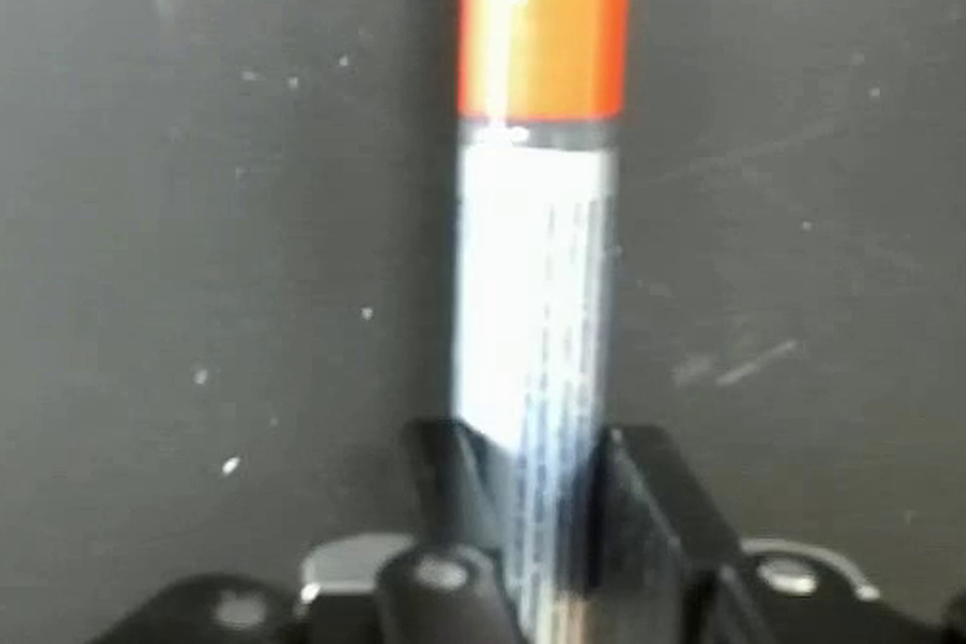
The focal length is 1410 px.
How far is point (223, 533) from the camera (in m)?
0.200
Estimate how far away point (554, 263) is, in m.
0.160
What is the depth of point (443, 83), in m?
0.185
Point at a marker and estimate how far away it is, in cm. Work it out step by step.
Pixel: (537, 186)
Opposite edges: (457, 210), (614, 218)
Apparent size = sqrt((614 - 457)**2 + (218 - 210)**2) = 157 px
Real size ~ 1.8 cm
Depth = focal length * real size / apparent size = 1410 * 1.8 / 157 = 16.2 cm
